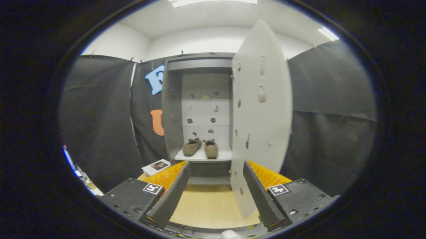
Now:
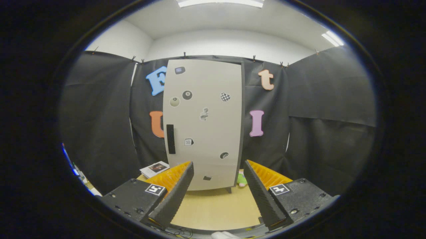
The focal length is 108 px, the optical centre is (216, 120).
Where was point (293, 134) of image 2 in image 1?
[295, 129]
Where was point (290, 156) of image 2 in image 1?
[292, 151]
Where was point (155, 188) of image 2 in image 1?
on the gripper
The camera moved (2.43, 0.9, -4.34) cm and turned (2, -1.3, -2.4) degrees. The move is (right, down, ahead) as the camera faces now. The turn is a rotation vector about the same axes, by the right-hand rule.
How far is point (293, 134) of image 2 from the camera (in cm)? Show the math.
Same point in image 1: (295, 129)
Lens distortion: too large to triangulate
Depth ≈ 92.3 cm
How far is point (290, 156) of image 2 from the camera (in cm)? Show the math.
Same point in image 1: (292, 151)
Lens distortion: too large to triangulate
Depth ≈ 91.8 cm
